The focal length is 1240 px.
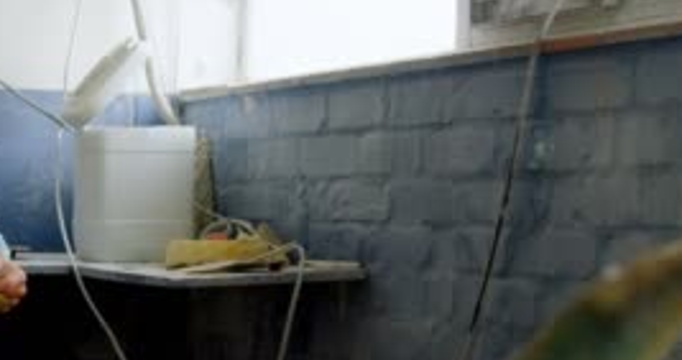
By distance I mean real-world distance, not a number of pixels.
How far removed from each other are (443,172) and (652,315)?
71.0 inches

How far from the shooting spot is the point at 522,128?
2.23 metres

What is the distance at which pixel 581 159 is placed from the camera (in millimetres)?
2124

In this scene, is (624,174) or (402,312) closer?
(624,174)

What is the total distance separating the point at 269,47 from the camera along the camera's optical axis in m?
3.38

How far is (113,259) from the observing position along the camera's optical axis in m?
2.84

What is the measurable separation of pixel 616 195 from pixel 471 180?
13.8 inches

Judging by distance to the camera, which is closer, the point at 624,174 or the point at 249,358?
the point at 624,174

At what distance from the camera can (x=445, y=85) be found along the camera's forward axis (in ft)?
7.94

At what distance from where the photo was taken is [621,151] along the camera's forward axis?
80.9 inches

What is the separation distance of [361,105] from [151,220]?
1.94ft

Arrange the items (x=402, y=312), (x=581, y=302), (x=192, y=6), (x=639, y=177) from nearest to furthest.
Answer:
(x=581, y=302), (x=639, y=177), (x=402, y=312), (x=192, y=6)

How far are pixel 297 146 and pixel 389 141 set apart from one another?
34 cm

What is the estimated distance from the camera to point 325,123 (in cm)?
273

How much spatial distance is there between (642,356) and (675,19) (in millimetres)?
1559

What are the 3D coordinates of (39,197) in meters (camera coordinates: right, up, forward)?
(-0.78, -0.05, 3.15)

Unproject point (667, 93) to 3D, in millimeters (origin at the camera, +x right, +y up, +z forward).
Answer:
(502, 133, 1981)

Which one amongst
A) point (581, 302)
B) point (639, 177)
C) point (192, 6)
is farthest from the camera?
point (192, 6)

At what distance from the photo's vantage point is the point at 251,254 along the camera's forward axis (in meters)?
2.62

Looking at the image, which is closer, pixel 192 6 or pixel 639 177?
pixel 639 177

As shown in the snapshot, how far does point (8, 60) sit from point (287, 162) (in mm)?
824

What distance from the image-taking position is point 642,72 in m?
2.02

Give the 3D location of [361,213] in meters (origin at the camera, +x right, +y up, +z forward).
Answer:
(0.04, -0.07, 2.61)
